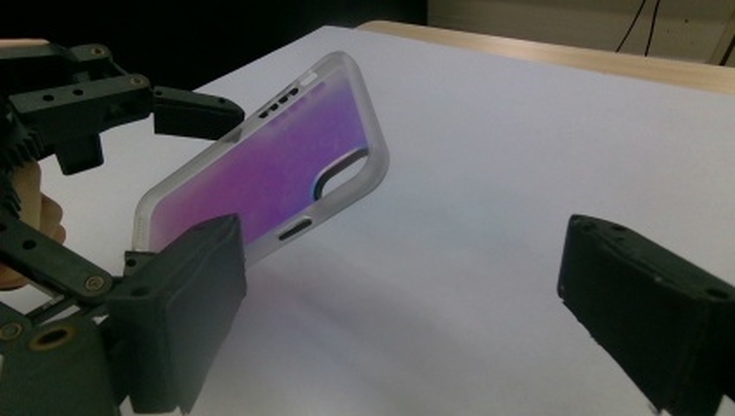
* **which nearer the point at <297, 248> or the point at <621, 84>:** point at <297, 248>
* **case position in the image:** <267, 174>
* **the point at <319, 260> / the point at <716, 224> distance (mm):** 230
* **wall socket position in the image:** not in frame
